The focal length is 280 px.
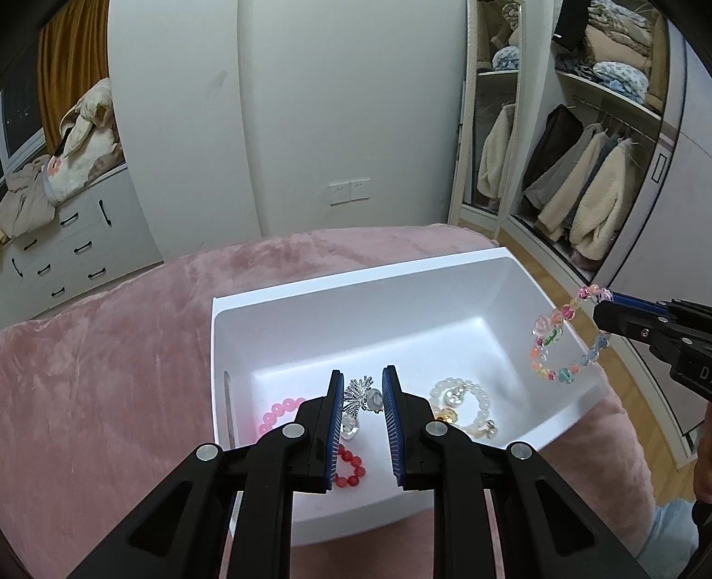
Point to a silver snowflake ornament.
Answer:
(358, 396)

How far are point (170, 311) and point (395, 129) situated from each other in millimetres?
1023

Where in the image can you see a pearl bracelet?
(474, 402)

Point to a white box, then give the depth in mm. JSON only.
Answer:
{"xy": [355, 277], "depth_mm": 229}

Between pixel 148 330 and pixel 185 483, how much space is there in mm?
328

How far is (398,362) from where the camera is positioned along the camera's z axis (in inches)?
11.18

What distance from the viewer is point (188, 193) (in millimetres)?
729

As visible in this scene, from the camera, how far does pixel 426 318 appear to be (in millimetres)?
290

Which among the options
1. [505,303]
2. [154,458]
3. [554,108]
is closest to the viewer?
[154,458]

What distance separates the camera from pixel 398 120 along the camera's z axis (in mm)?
951

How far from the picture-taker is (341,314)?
0.805 ft

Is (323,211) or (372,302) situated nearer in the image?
(372,302)

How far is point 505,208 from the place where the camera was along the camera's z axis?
4.823ft

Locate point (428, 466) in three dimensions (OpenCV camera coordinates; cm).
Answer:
(1.9, 4.7, 6.2)

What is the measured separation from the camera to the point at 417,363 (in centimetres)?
28.4

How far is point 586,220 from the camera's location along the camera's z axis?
1.03 metres

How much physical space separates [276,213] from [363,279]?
0.93 m

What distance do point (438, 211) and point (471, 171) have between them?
0.70 meters

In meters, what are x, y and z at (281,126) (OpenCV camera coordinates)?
(-0.254, -0.562, 0.822)

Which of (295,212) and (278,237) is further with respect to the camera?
(295,212)
